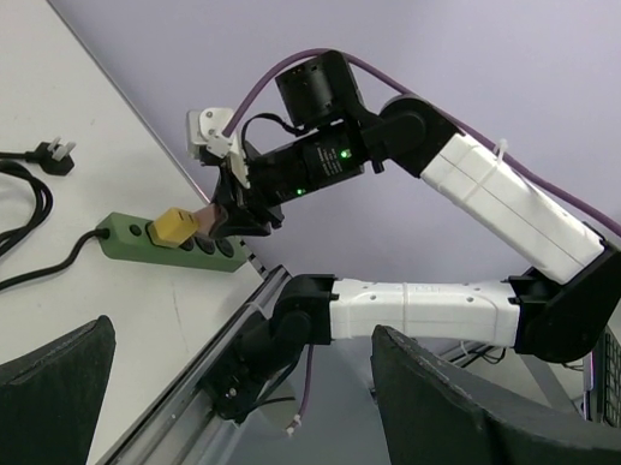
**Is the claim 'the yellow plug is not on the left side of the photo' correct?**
No.

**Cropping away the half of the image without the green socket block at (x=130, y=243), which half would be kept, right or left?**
Left.

